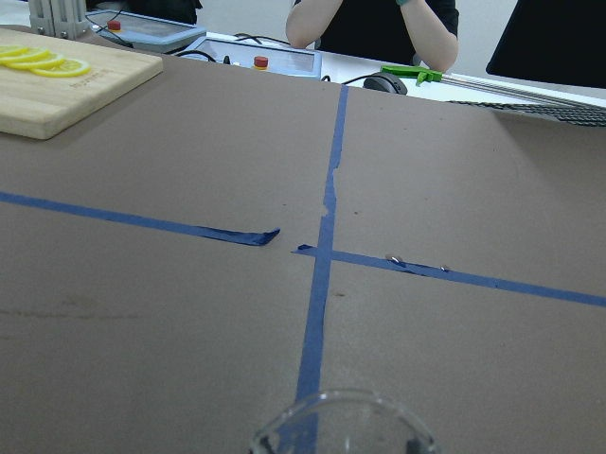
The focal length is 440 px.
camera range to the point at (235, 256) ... 27.2 centimetres
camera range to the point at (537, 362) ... 23.4 centimetres
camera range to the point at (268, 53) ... 101.4 centimetres
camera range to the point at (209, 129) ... 42.7 centimetres
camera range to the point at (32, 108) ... 36.8 centimetres
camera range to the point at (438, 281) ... 28.0 centimetres
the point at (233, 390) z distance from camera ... 19.4 centimetres
